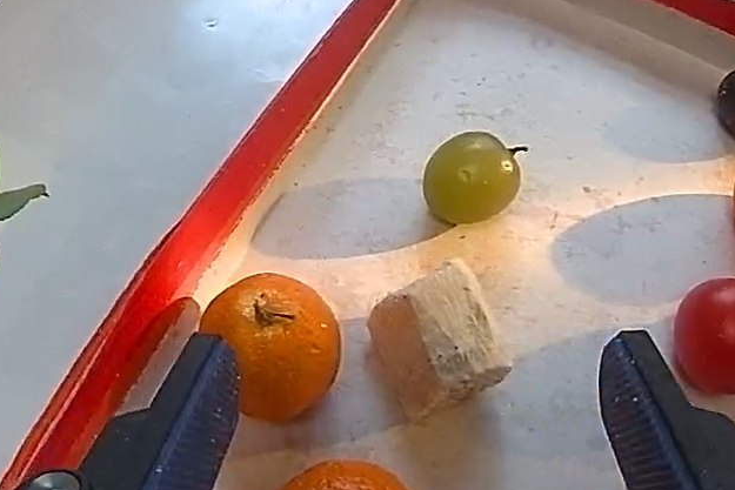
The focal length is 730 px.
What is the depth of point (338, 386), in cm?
18.1
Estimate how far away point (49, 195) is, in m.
0.20
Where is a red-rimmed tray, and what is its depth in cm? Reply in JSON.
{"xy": [509, 14], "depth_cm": 27.5}
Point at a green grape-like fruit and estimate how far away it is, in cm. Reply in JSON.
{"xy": [469, 179], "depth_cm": 20.2}
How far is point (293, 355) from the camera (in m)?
0.16
